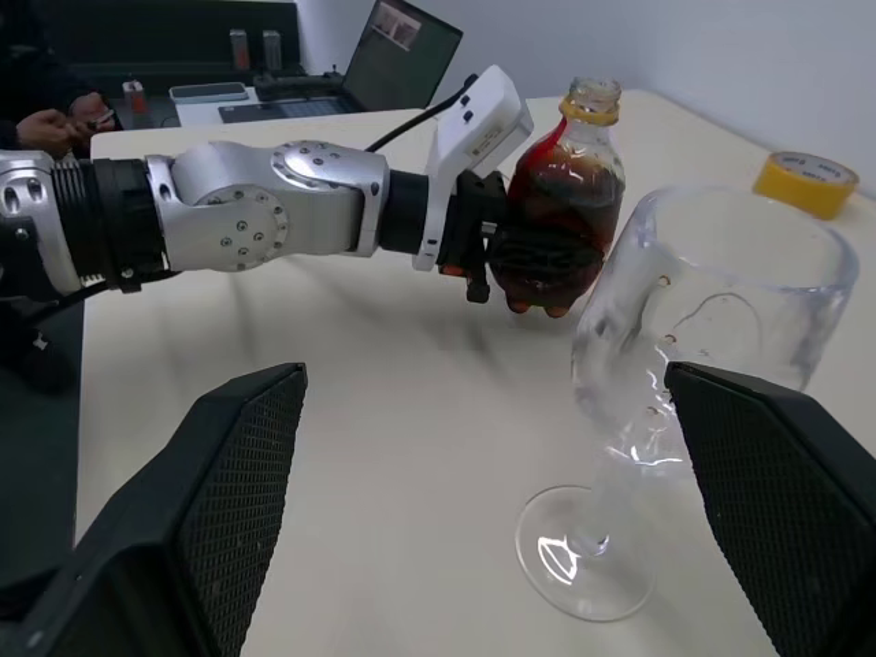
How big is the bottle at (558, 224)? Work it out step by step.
True size ≈ 14.0 cm
Endpoints: (537, 306), (596, 81)
Size in the image = √((596 − 537)² + (306 − 81)²) = 233 px
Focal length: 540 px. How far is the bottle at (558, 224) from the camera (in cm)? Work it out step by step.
Depth = focal length × true size ÷ size in the image = 540 × 14.0 ÷ 233 = 32.4 cm
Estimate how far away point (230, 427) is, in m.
0.070
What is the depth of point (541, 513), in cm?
27.8
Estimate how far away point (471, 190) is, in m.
0.313
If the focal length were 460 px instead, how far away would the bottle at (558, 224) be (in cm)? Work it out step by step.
Depth = focal length × true size ÷ size in the image = 460 × 14.0 ÷ 233 = 27.6 cm
